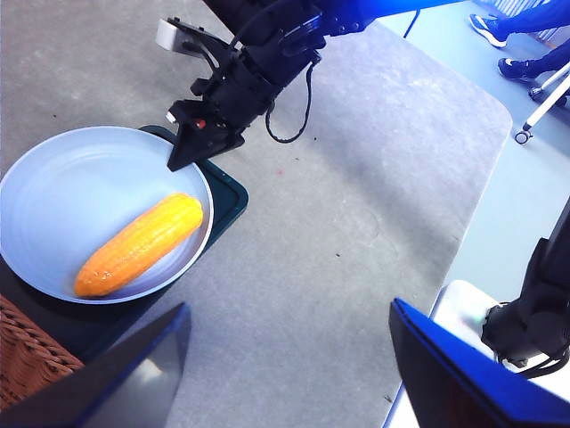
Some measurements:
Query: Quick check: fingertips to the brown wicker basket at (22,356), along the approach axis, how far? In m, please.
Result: ~0.143 m
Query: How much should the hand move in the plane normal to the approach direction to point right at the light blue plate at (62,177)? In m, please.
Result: 0.251 m left, 0.047 m down
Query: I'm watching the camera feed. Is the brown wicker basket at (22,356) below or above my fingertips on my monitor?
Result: below
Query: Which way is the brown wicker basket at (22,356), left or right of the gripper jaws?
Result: left
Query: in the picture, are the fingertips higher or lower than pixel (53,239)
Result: lower
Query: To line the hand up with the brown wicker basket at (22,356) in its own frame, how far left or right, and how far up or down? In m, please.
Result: 0.203 m left, 0.135 m down
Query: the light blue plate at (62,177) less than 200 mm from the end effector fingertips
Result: nope
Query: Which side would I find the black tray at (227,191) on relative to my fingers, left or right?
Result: left
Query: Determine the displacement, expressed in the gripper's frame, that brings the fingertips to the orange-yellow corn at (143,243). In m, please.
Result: 0.144 m left, 0.093 m down, 0.251 m forward
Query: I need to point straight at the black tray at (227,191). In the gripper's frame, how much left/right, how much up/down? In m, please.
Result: 0.080 m left, 0.076 m down
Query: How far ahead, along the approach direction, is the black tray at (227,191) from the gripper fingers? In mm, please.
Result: ~371 mm
